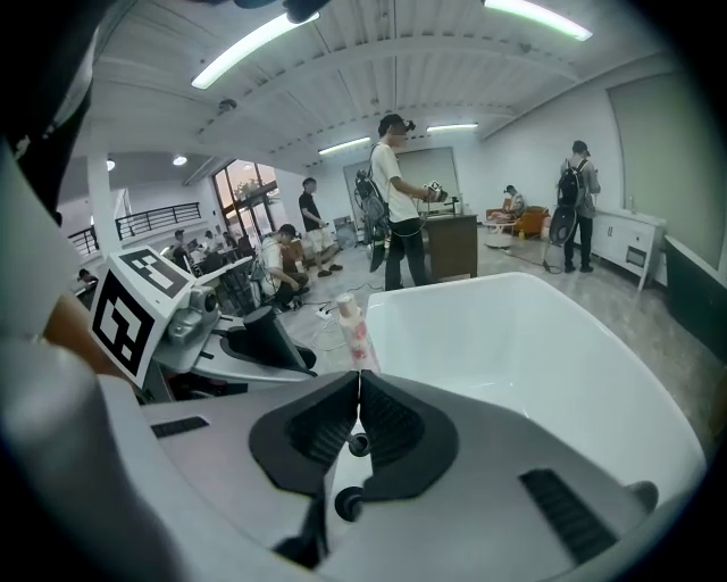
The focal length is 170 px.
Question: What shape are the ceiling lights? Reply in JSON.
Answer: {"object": "ceiling lights", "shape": "long strips"}

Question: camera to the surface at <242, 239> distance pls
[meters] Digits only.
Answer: 4.13

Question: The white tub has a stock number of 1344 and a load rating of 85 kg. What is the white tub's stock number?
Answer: The white tub's stock number is 1344.

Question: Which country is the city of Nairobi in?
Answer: Nairobi is in Kenya.

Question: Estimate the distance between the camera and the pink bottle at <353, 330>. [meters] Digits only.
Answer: 0.28

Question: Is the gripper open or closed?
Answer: Closed, tips together

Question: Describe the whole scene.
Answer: A wrist or hand-held camera looks past a gripper with black fingers into a large white room with a curved-looking ceiling and strip lights. A white tub sits just ahead, next to a pink and white bottle. Several people stand or sit in the background, some of them wearing caps and backpacks.

